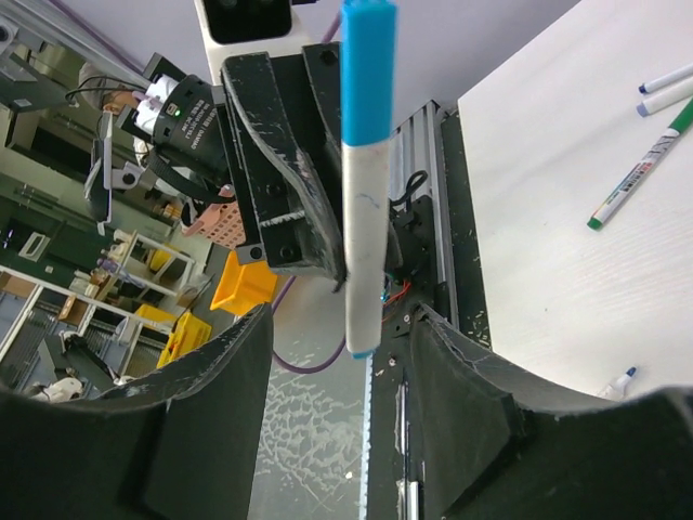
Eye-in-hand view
Query: Quick one: depth of the point at [421, 389]? I need it in cm. Number only.
Result: 11.8
Query: Quick one: depth of the point at [651, 382]? I need it in cm. Number only.
Result: 28.9
Query: Quick one: depth of the point at [1, 200]? I need it in cm. Number only.
Result: 405.0
Query: Quick one: depth of the point at [74, 181]? I need it in cm. Number only.
Result: 437.3
Query: Quick one: depth of the point at [148, 223]? I need it in cm. Number only.
Result: 491.4
Query: Quick one: depth of the point at [611, 161]? I need it in cm. Number only.
Result: 38.8
